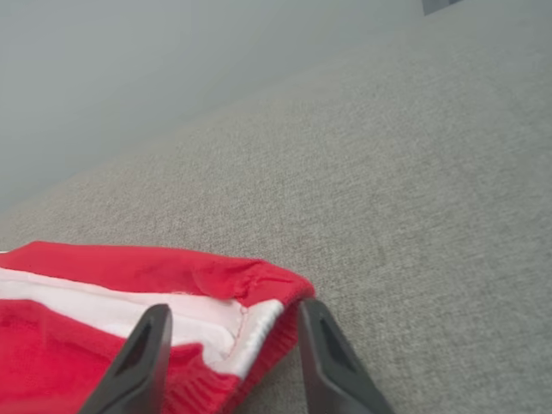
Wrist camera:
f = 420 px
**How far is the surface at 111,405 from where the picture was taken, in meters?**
Roughly 0.070m.

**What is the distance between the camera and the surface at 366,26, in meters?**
Estimated at 0.589m.

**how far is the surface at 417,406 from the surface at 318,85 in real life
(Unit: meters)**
approx 0.220m

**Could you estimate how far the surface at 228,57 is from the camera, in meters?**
The depth is 0.595m.

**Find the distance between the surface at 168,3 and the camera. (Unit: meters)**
That's 0.554m.

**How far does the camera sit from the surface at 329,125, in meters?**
Somewhere near 0.235m.

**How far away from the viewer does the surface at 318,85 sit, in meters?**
The camera is 0.285m from the surface at 318,85.

